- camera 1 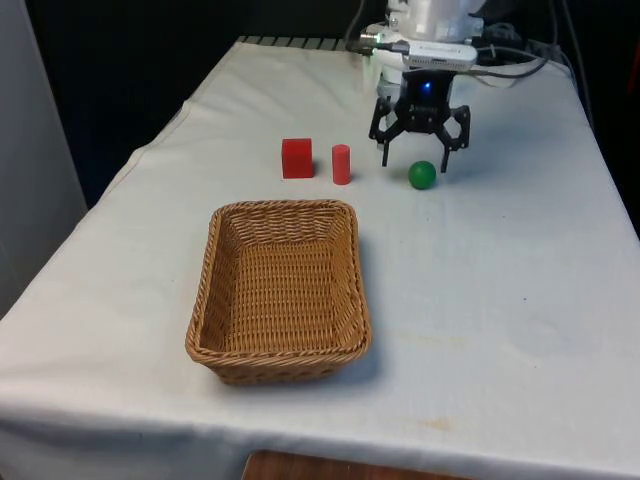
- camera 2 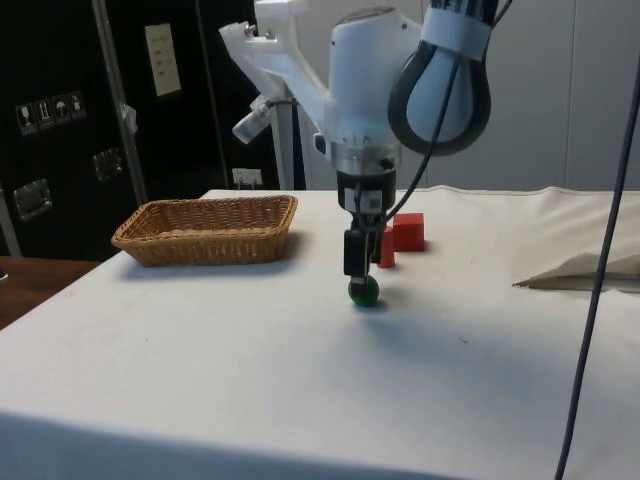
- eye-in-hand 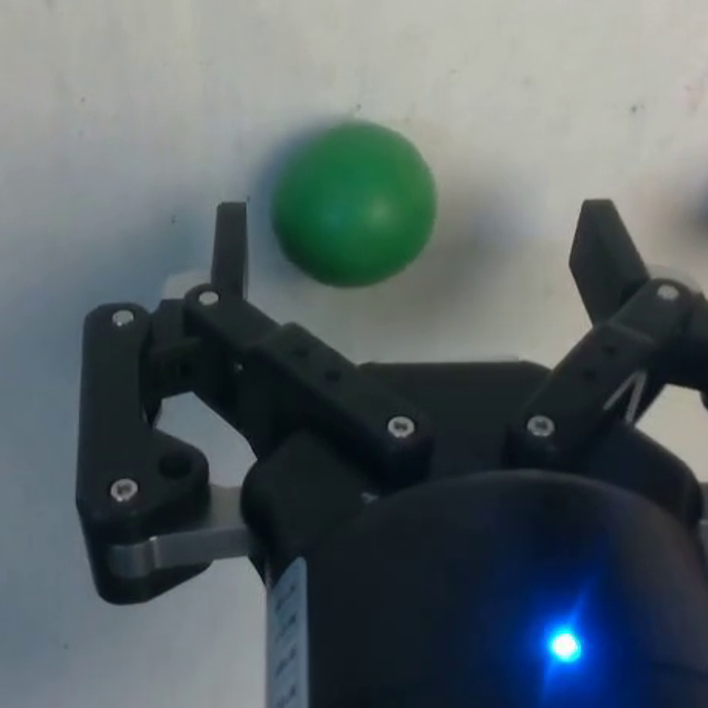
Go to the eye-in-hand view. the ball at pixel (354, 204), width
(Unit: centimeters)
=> About 4.3 centimetres.
